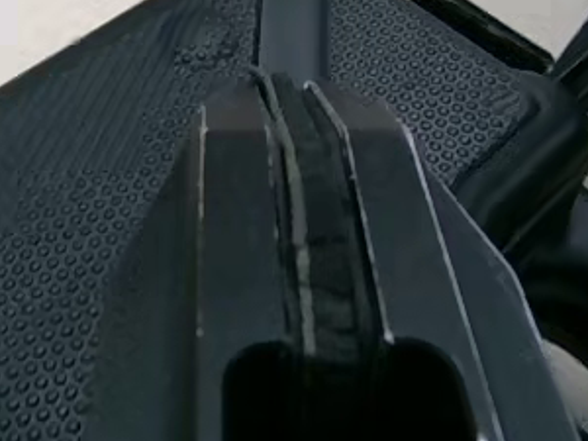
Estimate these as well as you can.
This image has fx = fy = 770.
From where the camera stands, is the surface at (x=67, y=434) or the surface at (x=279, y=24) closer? the surface at (x=67, y=434)
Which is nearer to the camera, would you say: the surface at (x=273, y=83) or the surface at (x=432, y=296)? the surface at (x=432, y=296)
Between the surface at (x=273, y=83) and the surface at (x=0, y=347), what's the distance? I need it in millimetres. 45 mm
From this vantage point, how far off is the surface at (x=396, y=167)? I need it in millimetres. 69 mm
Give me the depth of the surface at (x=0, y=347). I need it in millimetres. 88 mm
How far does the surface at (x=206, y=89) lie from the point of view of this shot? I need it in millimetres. 112 mm
